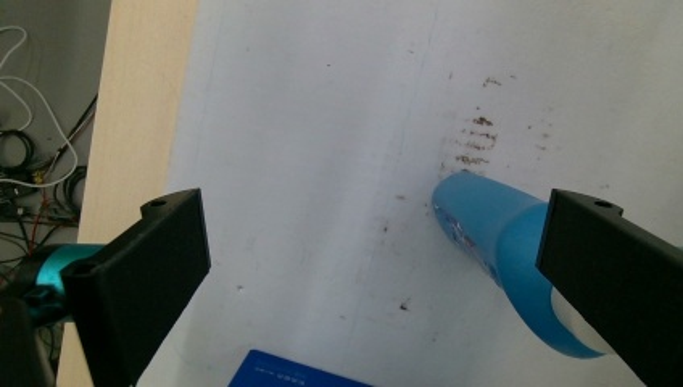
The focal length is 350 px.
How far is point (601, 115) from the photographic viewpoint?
0.943 ft

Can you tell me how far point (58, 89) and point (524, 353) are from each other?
1.553 meters

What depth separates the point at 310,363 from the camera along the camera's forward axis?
0.335m

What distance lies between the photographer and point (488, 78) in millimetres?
291

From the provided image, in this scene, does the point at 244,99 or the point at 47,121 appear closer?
the point at 244,99

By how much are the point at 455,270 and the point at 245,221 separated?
0.196 m

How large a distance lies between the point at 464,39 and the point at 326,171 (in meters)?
0.160

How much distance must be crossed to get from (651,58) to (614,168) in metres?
0.090

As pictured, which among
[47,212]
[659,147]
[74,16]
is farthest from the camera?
[47,212]

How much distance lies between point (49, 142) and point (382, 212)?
1.444m

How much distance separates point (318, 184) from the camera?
0.313 m

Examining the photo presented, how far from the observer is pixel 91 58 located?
3.920 feet

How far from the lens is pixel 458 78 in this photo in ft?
0.959

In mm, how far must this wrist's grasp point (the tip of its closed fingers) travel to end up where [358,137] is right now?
200

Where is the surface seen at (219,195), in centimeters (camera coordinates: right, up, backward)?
(-11.0, -0.3, -32.0)

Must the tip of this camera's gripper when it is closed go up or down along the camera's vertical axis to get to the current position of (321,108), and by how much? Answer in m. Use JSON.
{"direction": "up", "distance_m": 0.080}

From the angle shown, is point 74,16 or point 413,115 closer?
point 413,115

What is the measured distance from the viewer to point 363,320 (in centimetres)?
32.6

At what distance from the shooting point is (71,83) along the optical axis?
1211mm

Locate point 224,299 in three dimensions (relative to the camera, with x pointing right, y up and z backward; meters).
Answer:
(-0.110, -0.102, -0.333)

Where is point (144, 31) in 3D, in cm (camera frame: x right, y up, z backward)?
(-17.7, 14.6, -31.3)

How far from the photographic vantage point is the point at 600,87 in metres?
0.285

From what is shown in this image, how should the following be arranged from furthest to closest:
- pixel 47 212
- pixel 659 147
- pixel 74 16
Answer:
pixel 47 212
pixel 74 16
pixel 659 147

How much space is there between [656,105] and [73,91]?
60.70 inches

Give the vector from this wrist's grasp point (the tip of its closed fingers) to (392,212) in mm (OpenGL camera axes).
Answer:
(36, -11, -198)

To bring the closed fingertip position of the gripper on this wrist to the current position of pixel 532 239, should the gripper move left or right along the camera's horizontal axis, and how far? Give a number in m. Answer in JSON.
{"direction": "right", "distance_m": 0.071}

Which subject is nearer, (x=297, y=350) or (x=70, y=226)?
(x=297, y=350)
